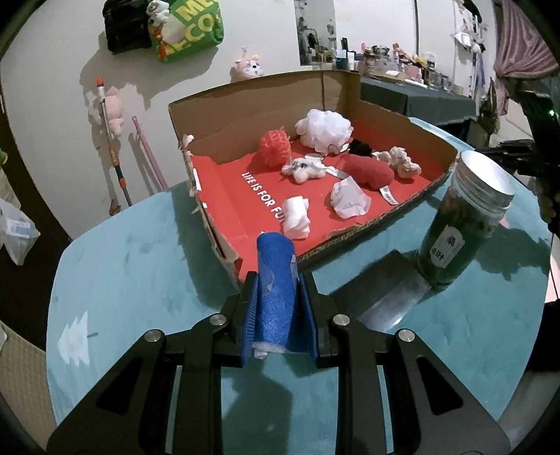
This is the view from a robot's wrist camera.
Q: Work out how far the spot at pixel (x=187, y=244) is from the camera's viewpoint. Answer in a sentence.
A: Along the camera's viewing axis, the spot at pixel (x=187, y=244) is 0.247 m out.
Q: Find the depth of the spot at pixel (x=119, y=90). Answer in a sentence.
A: The scene depth at the spot at pixel (x=119, y=90) is 0.677 m.
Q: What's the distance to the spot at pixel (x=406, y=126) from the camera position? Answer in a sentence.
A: Measured from the camera, the spot at pixel (x=406, y=126) is 0.303 m away.
